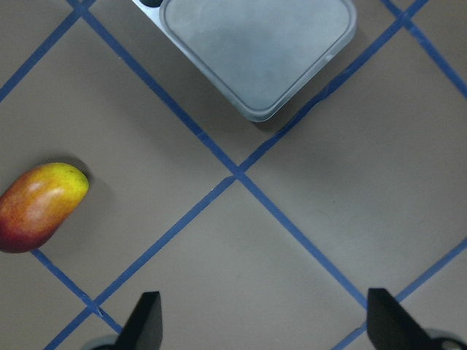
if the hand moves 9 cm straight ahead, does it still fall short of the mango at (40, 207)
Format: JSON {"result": true}
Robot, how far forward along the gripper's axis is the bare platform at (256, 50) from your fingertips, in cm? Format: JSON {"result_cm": 18.3}
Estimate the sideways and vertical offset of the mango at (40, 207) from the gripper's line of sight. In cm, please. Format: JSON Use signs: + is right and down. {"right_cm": -20.6, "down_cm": -0.7}
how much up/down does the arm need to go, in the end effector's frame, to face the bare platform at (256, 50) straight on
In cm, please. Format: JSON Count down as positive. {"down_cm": -15.8}
